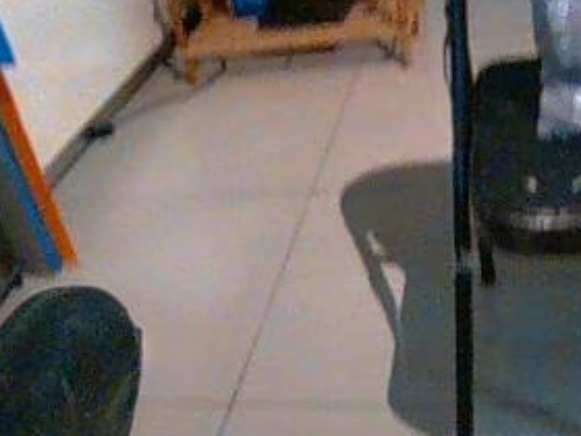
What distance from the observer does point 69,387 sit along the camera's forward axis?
80mm

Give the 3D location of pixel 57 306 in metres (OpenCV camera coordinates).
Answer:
(-0.025, 0.010, 0.094)

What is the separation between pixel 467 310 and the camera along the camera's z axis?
87.4cm

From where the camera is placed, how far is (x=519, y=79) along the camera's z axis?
909 mm

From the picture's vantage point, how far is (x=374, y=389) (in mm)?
1066

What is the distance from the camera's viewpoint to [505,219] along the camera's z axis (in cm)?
72.4

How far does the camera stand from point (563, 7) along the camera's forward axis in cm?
77.1

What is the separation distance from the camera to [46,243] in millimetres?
1380

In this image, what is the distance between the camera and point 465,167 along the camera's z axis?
881 millimetres

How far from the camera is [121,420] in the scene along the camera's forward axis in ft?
0.33
